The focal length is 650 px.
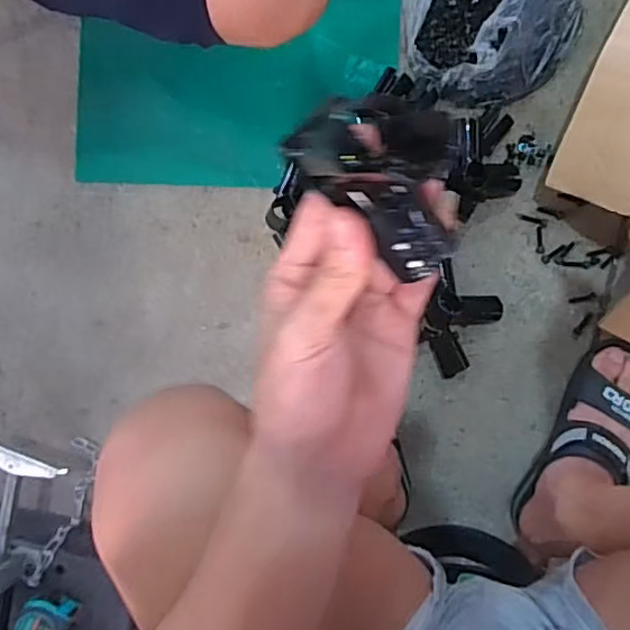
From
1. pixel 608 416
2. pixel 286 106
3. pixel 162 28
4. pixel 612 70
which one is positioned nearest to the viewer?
pixel 162 28

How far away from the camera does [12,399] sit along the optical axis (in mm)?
868

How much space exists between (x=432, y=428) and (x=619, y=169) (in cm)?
36.1

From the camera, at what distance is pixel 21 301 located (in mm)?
865

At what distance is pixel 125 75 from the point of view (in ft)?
2.62

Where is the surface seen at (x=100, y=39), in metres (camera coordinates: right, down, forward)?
(-0.263, -0.343, 0.798)

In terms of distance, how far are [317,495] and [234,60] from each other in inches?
24.52

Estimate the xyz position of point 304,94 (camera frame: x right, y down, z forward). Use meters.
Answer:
(-0.010, -0.272, 0.775)

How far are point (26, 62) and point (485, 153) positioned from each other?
59.1cm

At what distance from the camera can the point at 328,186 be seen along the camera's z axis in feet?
0.89

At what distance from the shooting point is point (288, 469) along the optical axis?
29.8 centimetres

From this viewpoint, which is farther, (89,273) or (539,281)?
(89,273)

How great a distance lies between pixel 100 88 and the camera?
81.3 centimetres

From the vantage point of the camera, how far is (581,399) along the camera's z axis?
712mm

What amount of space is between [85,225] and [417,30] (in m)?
0.48

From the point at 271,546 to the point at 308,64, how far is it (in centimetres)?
61.6

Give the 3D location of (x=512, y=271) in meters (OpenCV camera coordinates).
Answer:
(0.237, -0.053, 0.747)

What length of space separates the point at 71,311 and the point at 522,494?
606 mm

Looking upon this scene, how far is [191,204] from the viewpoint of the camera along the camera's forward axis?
2.670ft

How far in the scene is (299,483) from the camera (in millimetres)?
300

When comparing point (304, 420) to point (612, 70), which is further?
point (612, 70)

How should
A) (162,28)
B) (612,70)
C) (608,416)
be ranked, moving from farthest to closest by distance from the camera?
(608,416) > (612,70) > (162,28)

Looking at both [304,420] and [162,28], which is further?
[162,28]
